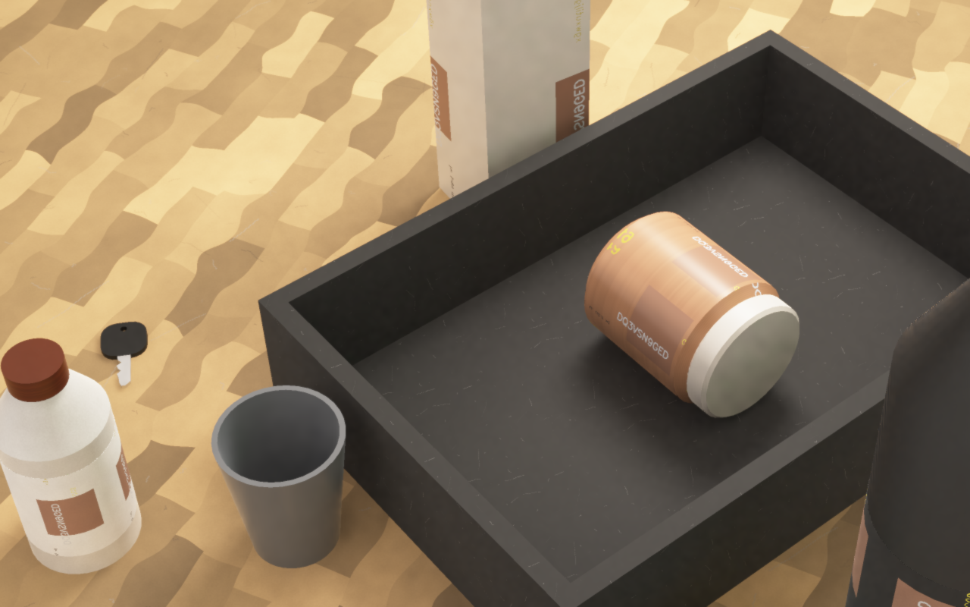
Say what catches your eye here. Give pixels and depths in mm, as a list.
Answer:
- key (123, 346): 1006 mm
- bottle (64, 461): 835 mm

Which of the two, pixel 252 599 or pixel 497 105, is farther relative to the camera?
pixel 497 105

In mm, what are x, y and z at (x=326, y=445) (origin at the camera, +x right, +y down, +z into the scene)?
(-81, 73, 885)

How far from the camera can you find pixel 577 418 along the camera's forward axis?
0.954 metres

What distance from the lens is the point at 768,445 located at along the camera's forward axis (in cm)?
93.6

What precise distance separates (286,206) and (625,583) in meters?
0.402

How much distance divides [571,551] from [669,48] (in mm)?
441

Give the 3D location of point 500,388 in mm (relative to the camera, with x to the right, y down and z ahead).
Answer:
(9, 48, 972)

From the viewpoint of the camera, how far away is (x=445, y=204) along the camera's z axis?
976 mm

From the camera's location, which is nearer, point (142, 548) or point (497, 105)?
point (142, 548)

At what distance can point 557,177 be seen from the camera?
1.012 m

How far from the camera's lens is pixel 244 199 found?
3.608 feet

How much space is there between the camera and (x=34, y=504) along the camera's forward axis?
2.809 ft

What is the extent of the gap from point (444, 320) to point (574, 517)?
16.4cm

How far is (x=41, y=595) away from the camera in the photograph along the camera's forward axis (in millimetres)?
885

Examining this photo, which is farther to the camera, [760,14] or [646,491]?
[760,14]

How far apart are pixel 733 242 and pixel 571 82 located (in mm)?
142

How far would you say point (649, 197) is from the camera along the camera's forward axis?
108.2cm
